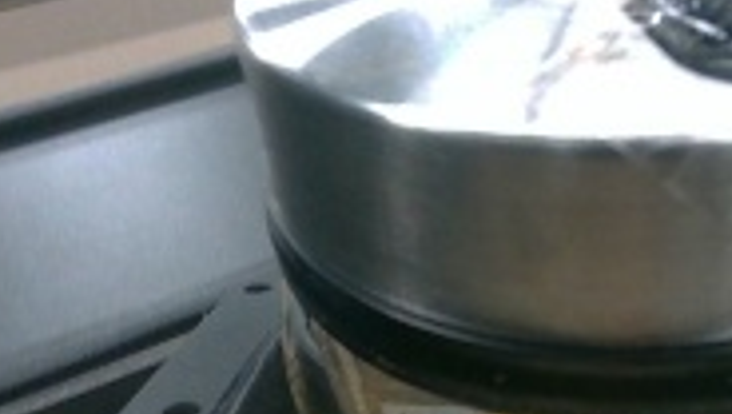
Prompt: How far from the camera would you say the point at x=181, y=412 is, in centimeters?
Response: Estimated at 7.7 cm.

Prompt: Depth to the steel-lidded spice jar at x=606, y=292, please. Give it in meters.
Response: Around 0.053 m.

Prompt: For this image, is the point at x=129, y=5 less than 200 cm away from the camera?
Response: Yes

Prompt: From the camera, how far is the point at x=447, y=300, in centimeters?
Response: 5.8 cm from the camera.

